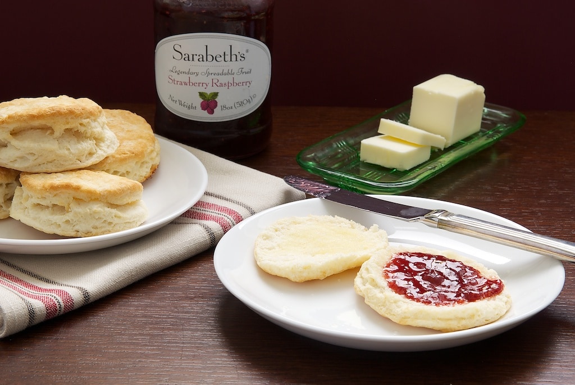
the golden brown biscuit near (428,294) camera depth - 526 mm.
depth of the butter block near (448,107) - 785 mm.
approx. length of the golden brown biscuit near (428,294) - 81 mm.
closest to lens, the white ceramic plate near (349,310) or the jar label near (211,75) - The white ceramic plate.
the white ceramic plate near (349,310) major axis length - 185 mm.
